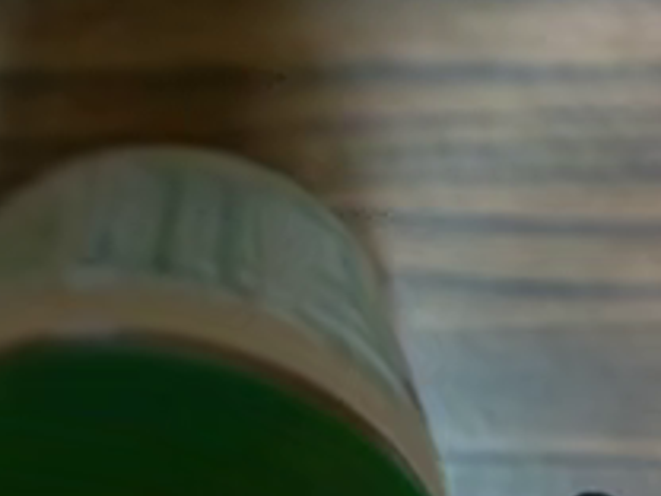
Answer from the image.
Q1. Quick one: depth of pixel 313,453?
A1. 0.081 meters

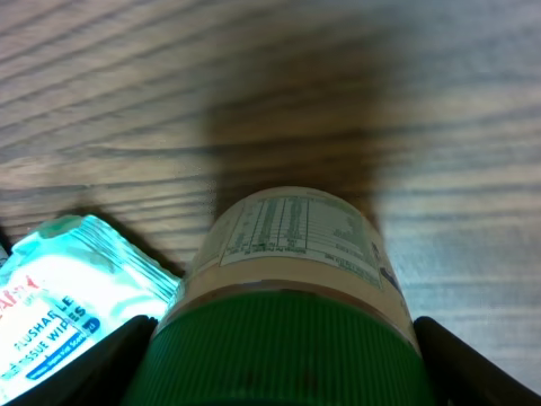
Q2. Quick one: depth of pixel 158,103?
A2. 0.124 meters

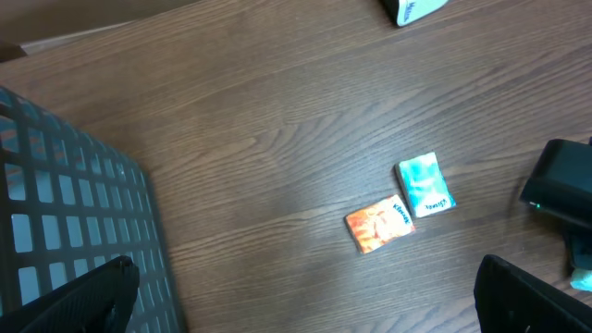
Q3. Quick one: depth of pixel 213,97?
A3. 0.461 meters

